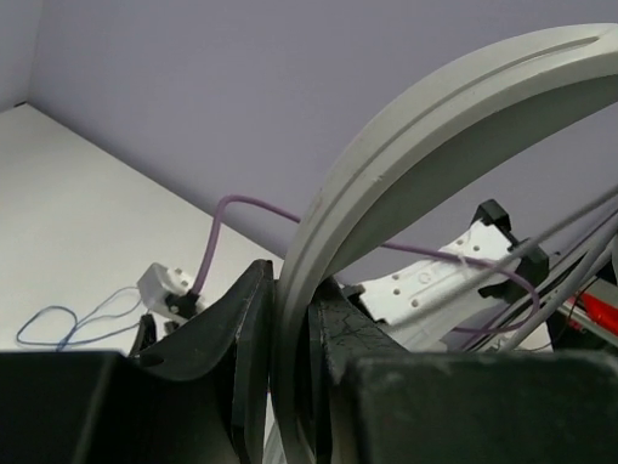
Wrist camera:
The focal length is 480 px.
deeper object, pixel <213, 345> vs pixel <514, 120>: pixel <514, 120>
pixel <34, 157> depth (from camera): 84.1 cm
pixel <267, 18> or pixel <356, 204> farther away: pixel <267, 18>
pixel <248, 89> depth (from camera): 82.6 cm
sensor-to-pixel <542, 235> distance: 81.3 cm
